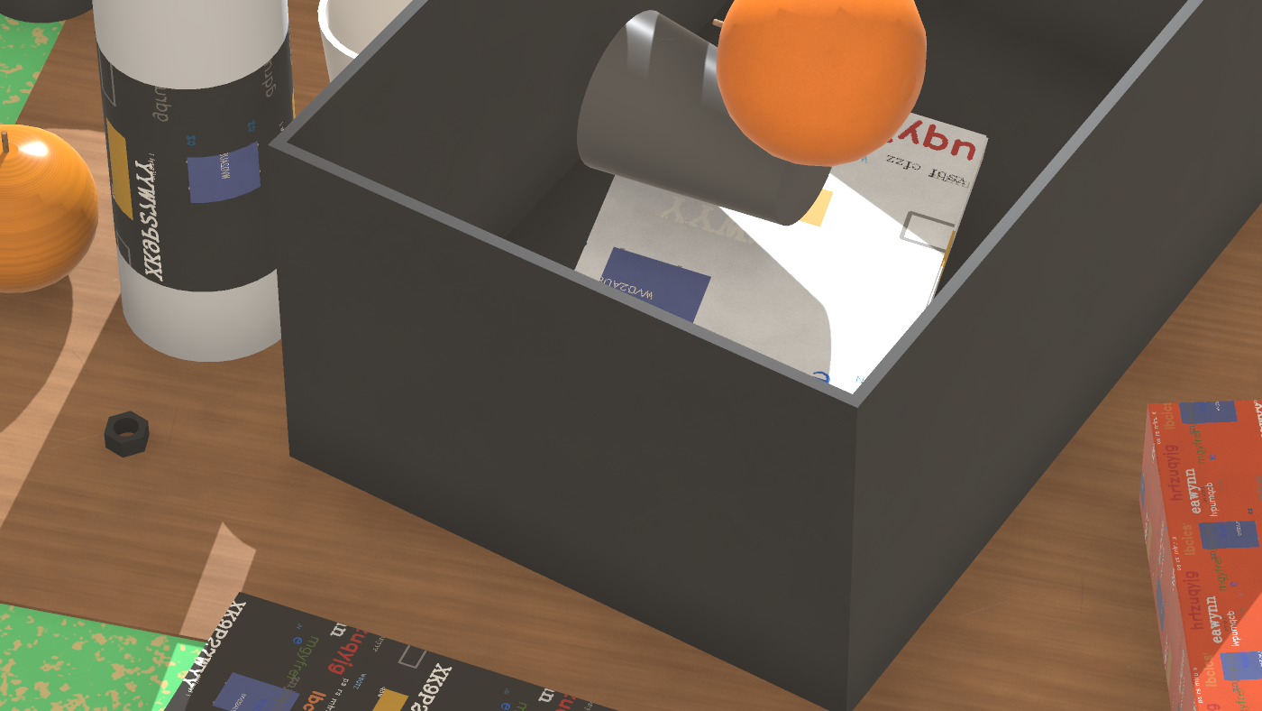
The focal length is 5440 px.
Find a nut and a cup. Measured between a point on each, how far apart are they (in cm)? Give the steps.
Nut: pixel (126, 426), depth ≈ 219.0 cm
Cup: pixel (682, 126), depth ≈ 215.5 cm
Gap in the image plane ≈ 25.3 cm
Depth gap = 219.0 - 215.5 = 3.5 cm
Total distance = √(gap in the image plane² + depth gap²) = √(25.3² + 3.5²) = 25.5 cm
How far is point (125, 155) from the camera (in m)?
2.155
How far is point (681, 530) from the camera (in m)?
2.067
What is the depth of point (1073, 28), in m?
2.336
